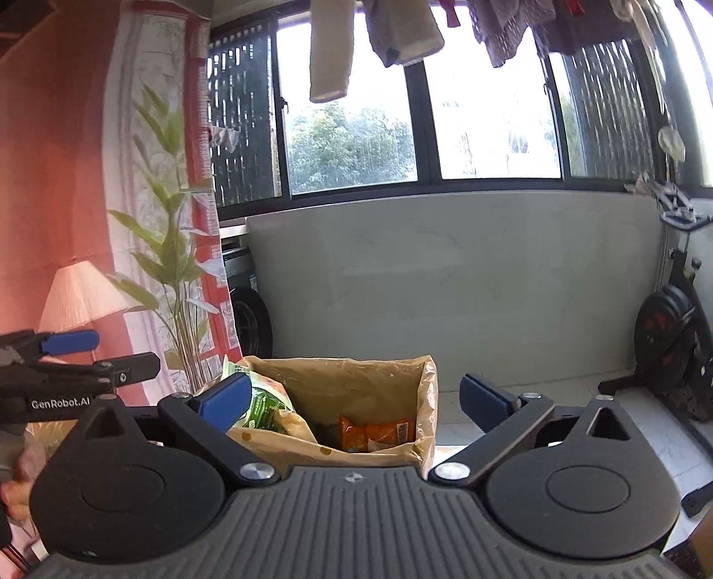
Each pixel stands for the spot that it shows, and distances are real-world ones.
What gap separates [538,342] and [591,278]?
43.2cm

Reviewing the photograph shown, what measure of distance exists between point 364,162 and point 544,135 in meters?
0.968

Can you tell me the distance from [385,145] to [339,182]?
11.95 inches

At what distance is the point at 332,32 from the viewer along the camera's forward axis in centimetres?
102.9

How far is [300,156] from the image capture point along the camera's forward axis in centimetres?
162.5

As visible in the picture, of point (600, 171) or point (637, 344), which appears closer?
point (637, 344)

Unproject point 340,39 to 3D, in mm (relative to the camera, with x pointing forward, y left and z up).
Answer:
(1028, 52, 1006)

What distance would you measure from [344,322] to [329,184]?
705 millimetres

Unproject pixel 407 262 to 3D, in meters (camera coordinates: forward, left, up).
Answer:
(1.510, -0.248, 0.147)

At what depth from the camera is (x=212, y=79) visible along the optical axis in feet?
5.465

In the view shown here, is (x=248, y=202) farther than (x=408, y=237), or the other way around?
(x=248, y=202)

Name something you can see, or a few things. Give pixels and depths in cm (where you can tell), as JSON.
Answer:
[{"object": "exercise bike", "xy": [672, 338]}, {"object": "green snack bag", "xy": [262, 408], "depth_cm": 39.1}, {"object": "cardboard box", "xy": [356, 378], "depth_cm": 47.4}]

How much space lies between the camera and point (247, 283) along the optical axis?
1516 mm

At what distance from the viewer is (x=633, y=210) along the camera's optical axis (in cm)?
121.9

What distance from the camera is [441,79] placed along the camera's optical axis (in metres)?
1.394

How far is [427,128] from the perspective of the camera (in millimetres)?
1481

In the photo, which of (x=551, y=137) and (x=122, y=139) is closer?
(x=122, y=139)

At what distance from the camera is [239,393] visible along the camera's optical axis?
0.359ft
